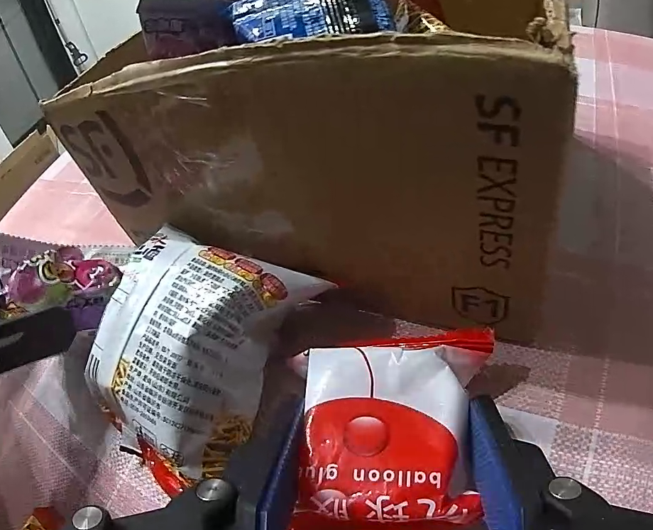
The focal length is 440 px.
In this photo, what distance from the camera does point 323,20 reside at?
0.132m

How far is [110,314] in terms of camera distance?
0.155 metres

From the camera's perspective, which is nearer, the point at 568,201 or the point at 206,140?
the point at 206,140

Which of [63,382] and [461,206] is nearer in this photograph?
[461,206]

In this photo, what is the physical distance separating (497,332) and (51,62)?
3.144 m

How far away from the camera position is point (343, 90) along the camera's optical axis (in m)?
0.102

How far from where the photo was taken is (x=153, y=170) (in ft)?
0.561

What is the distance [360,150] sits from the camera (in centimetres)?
11.5

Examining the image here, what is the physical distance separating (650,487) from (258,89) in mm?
180

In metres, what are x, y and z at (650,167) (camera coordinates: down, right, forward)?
(-0.064, 0.191, 0.204)

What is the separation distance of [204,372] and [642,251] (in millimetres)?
198

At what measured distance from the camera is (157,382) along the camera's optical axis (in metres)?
0.136

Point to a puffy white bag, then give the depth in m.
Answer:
(189, 334), 0.138 m

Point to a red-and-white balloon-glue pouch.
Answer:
(388,434)

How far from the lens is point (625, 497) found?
0.105m

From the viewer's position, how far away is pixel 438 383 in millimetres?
105

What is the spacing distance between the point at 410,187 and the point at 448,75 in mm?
38

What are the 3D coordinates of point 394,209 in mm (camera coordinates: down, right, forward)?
(-16, 20, 127)

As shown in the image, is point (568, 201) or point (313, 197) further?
point (568, 201)
